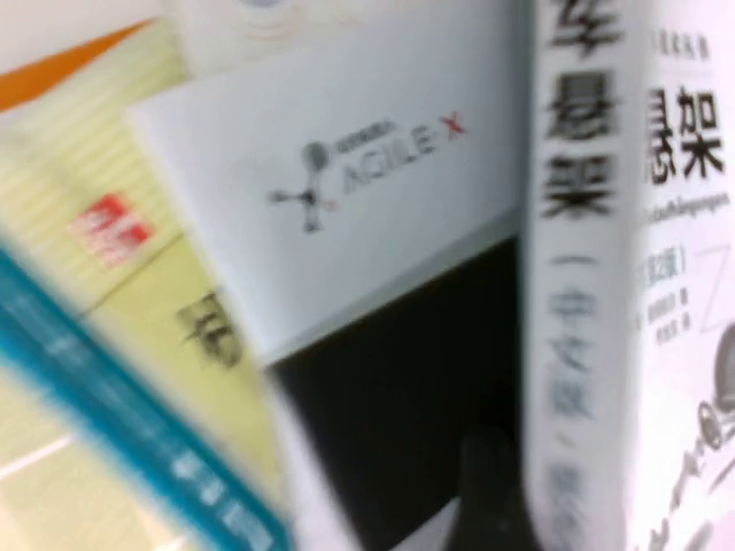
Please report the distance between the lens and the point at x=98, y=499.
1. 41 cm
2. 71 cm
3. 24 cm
3
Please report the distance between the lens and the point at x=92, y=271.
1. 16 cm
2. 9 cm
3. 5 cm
1
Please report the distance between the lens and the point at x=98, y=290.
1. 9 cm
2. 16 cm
2
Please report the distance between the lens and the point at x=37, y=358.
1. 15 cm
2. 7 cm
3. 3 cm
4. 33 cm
1
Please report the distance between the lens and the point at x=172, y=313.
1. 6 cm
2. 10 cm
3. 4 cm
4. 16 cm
4
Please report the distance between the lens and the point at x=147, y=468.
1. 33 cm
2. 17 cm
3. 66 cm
2
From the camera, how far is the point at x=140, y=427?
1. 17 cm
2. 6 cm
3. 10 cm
1
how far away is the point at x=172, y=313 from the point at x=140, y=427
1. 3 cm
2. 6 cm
1
